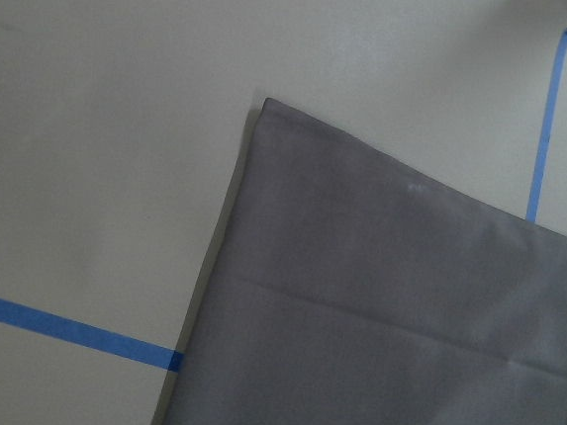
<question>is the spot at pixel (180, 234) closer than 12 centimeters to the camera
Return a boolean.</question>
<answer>false</answer>
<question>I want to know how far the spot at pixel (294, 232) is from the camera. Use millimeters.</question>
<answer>Around 275 millimeters.</answer>
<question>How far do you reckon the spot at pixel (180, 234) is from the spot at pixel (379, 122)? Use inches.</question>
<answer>The distance is about 6.1 inches.</answer>
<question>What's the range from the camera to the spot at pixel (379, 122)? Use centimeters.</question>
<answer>Somewhere near 31.2 centimeters.</answer>
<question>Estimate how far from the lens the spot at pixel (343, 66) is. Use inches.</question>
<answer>Its depth is about 12.0 inches.</answer>
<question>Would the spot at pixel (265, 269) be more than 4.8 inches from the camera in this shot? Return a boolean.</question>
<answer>true</answer>
